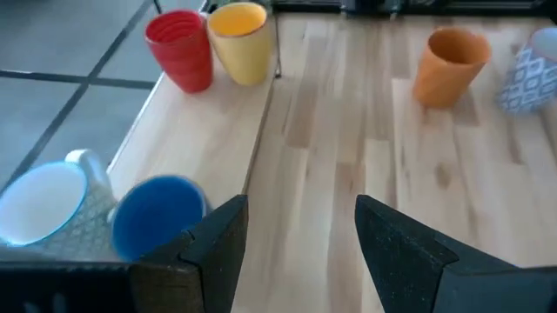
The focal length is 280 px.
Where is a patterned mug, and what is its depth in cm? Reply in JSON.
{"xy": [528, 92], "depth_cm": 41.2}
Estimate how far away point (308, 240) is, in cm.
36.9
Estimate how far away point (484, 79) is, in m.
0.497
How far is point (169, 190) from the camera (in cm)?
27.6
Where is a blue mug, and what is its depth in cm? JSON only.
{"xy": [163, 207], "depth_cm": 28.7}
